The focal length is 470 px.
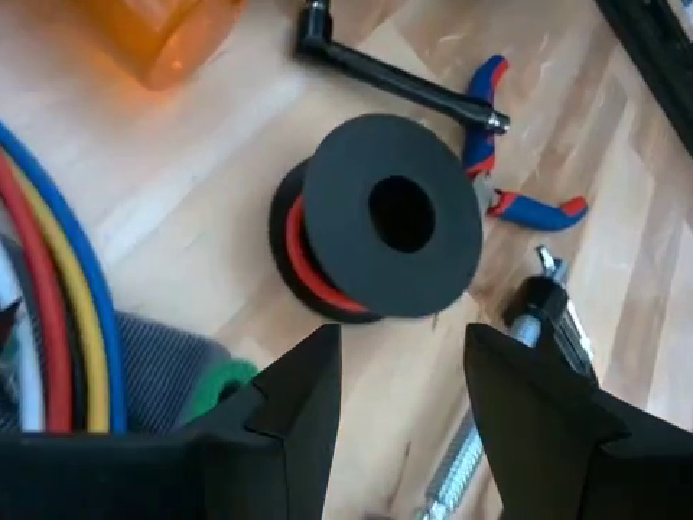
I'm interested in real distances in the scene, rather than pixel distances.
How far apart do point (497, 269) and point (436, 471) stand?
0.331 ft

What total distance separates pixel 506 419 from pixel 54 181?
13.0cm

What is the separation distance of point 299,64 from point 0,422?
0.155 m

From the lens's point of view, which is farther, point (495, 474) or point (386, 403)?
point (386, 403)

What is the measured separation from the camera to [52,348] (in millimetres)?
110

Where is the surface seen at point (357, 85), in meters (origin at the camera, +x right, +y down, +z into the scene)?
(0.005, -0.075, 0.203)

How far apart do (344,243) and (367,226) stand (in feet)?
0.035

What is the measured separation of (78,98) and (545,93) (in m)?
0.262

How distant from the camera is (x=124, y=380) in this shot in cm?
12.2

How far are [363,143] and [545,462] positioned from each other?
0.108 meters

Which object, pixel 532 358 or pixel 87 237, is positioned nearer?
pixel 532 358

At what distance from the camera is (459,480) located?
6.55 inches

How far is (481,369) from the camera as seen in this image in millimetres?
89

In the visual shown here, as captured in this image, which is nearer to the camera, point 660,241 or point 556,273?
point 556,273

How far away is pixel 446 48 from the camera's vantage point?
246mm

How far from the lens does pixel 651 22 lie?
373 mm

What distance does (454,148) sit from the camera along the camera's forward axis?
0.230 m

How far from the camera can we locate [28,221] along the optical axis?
115 mm

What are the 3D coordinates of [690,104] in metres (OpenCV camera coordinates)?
(0.285, -0.128, 0.383)

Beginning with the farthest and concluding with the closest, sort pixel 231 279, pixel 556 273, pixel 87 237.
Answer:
pixel 556 273, pixel 231 279, pixel 87 237

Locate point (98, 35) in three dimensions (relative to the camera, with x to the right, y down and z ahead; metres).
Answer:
(-0.066, -0.060, 0.124)

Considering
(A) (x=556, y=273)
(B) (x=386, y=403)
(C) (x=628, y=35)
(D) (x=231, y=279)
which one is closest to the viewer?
(D) (x=231, y=279)

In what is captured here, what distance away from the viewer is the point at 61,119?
0.135 metres
